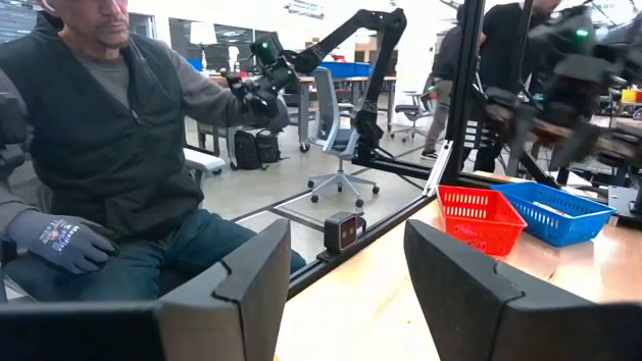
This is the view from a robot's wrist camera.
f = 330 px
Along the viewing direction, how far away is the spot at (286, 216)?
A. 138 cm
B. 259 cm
B.
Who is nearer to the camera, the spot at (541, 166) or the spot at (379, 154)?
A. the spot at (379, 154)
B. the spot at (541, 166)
B.
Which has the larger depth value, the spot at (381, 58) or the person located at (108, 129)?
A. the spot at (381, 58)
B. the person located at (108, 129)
A.
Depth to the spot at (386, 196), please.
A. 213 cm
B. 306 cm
B.
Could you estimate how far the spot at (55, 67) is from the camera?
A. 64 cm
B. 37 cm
A.
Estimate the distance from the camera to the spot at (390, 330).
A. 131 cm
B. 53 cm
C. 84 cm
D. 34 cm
D.
